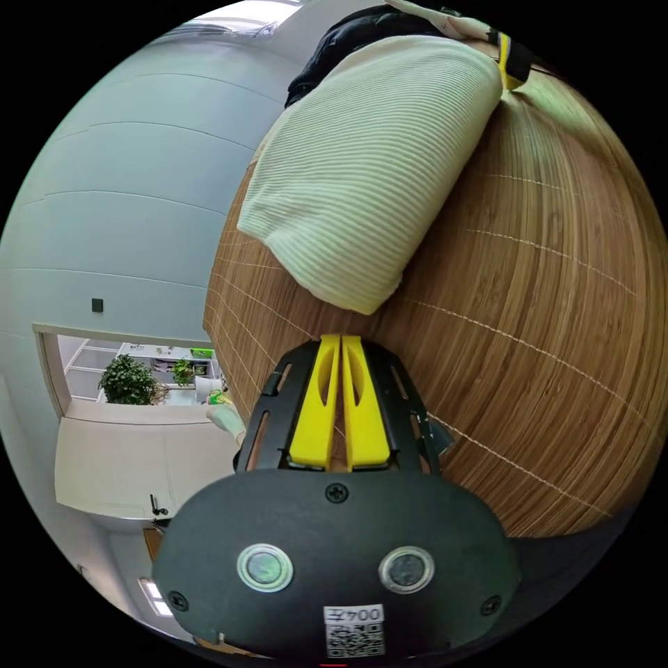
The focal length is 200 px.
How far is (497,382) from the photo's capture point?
0.159 metres

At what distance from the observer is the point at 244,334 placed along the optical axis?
62.8cm

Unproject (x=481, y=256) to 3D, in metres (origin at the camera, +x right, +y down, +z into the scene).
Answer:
(0.156, -0.093, 0.170)

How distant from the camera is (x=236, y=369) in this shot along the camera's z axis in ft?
2.225

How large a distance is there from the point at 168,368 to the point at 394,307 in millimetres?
5309

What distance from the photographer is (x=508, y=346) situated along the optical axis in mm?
153

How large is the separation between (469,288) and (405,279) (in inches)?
3.20

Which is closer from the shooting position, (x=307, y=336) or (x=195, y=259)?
(x=307, y=336)

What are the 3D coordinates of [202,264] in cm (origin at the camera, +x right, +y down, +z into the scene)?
(-147.1, -83.0, 173.7)

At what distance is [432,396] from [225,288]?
1028 millimetres

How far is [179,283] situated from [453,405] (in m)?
2.460

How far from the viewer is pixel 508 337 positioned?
0.502 feet

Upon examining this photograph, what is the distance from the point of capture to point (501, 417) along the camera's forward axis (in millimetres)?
151

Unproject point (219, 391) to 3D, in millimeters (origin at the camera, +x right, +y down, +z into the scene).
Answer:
(-2386, 1009, 3447)

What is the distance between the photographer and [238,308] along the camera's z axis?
700mm

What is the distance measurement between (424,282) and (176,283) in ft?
7.873

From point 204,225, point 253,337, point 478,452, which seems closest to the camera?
point 478,452

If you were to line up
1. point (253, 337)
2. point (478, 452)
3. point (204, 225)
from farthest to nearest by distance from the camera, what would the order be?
point (204, 225), point (253, 337), point (478, 452)

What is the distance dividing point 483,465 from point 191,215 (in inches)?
100.61

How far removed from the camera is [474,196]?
0.544ft

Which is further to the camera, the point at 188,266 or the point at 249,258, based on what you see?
the point at 188,266

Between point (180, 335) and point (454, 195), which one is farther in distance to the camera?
point (180, 335)

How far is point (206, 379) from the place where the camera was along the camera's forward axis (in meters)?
3.382
